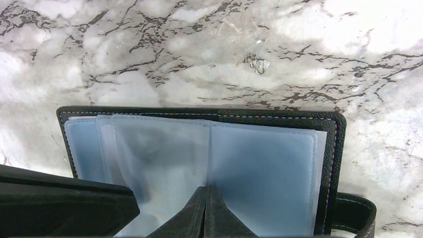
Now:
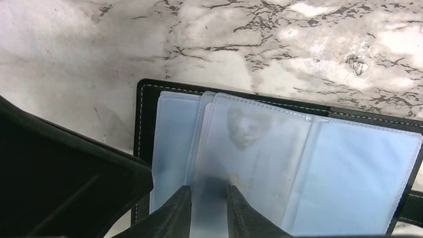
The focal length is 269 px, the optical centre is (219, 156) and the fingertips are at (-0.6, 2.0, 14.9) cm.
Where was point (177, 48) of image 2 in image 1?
[91, 76]
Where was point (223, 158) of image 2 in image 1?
[134, 173]
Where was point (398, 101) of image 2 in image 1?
[318, 97]
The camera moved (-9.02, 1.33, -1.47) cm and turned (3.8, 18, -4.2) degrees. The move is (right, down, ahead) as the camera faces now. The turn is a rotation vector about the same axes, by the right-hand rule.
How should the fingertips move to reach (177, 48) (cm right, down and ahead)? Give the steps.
In image 1: (91, 76)
Lens distortion: small
With the camera's turn undone = (91, 76) rotated by (-3.8, -18, 4.2) degrees = (-23, 64)
Parallax in x = -23 - 177 = -200 px
Pixels from centre = -23 - 219 = -242 px
Depth = (focal length × move right - pixels from centre × move ahead) / parallax = (269 × (-9.02) - (-242) × (-1.47)) / (-200) = (-2426.38 - 355.74) / (-200) = -2782.12 / (-200) = 13.9 cm
Right of the camera = (x - centre x) × depth / focal length = (177 - 219) × 13.9 / 269 = -2.2 cm
Down from the camera = (y - centre y) × depth / focal length = (48 - 156) × 13.9 / 269 = -5.6 cm
From the fingertips = (right, down, depth) - fingertips = (-2.2, -5.6, 13.9) - (-0.6, 2.0, 14.9) = (-1.6, -7.6, -1.0) cm
Between the fingers? no
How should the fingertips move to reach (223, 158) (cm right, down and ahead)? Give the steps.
In image 1: (134, 173)
Lens distortion: small
With the camera's turn undone = (134, 173) rotated by (-3.8, -18, 4.2) degrees = (24, 185)
Parallax in x = 24 - 223 = -199 px
Pixels from centre = 24 - 219 = -195 px
Depth = (focal length × move right - pixels from centre × move ahead) / parallax = (269 × (-9.02) - (-195) × (-1.47)) / (-199) = (-2426.38 - 286.65) / (-199) = -2713.03 / (-199) = 13.6 cm
Right of the camera = (x - centre x) × depth / focal length = (223 - 219) × 13.6 / 269 = 0.2 cm
Down from the camera = (y - centre y) × depth / focal length = (158 - 156) × 13.6 / 269 = 0.1 cm
From the fingertips = (right, down, depth) - fingertips = (0.2, 0.1, 13.6) - (-0.6, 2.0, 14.9) = (0.8, -1.9, -1.3) cm
Between the fingers? no
